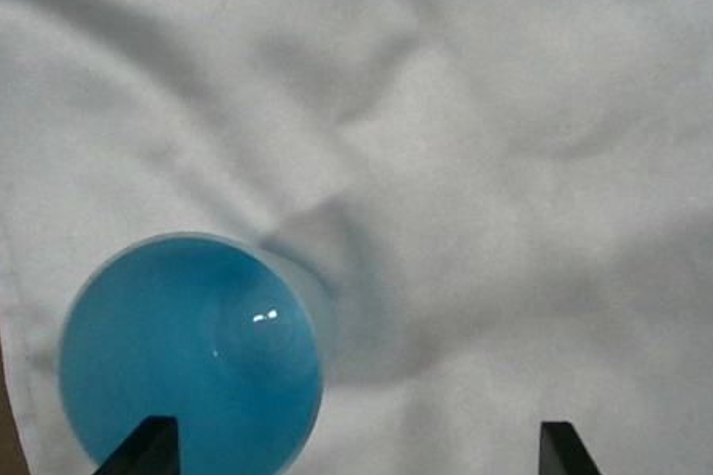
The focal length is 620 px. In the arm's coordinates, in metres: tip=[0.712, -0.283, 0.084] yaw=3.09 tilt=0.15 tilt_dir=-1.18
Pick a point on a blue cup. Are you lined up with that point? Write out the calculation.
Blue cup: at (200, 329)
Where the gripper would land: (387, 381)
Gap right in the picture: about -0.073 m
Gap up in the picture: about 0.022 m
Picture right, in the arm's axes = (cos(yaw), sin(yaw)) = (cos(3.09), sin(3.09)) = (-0.999, 0.052)
Picture up, in the arm's axes = (-sin(yaw), cos(yaw)) = (-0.052, -0.999)
Move = gap right * picture right + gap up * picture up = -0.073 * (-0.999, 0.052) + 0.022 * (-0.052, -0.999) = (0.072, -0.026) m
Target = tip + move = (0.712, -0.283) + (0.072, -0.026) = (0.784, -0.309) m
Distance to move = sqrt(0.072^2 + (-0.026)^2) = 0.077 m
Lined up (within 0.02 m)? 0.077 >= 0.02, so no
